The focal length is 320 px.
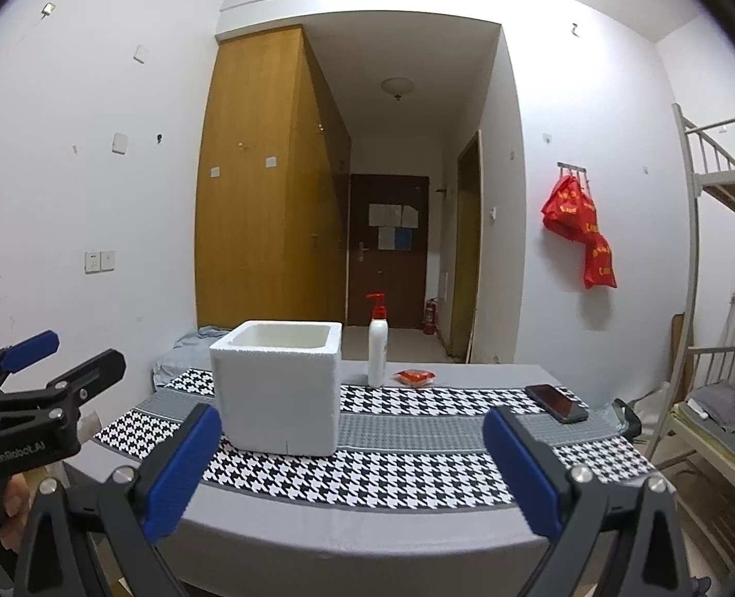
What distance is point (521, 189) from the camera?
148.9 cm

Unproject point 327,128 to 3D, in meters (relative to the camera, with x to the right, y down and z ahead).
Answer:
(-0.332, -1.508, 2.495)

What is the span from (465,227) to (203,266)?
235.2 cm

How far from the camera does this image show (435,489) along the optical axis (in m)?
0.345

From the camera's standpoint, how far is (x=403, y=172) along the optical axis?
157.16 inches

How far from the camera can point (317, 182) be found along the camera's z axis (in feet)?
7.663

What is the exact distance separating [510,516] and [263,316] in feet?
5.389

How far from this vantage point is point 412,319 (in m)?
4.263

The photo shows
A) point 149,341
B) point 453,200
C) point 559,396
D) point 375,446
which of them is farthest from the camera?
point 453,200

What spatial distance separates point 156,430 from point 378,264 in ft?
12.693

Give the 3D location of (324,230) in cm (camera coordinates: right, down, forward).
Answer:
(-37.3, -59.7, 269.7)

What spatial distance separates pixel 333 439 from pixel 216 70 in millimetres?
2251

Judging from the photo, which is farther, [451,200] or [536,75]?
[451,200]

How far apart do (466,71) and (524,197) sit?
1403 mm

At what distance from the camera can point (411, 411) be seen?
56.5 centimetres

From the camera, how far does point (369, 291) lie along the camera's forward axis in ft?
13.923

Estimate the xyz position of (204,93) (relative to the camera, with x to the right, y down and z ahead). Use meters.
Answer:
(-1.006, -1.332, 1.506)

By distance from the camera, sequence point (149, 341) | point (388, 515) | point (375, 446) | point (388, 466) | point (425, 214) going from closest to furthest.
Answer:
point (388, 515)
point (388, 466)
point (375, 446)
point (149, 341)
point (425, 214)

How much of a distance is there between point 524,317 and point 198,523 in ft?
5.342

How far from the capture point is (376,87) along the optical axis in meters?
2.461

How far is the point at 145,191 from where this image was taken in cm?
119.5

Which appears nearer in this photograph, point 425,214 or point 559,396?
point 559,396

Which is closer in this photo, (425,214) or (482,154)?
(482,154)
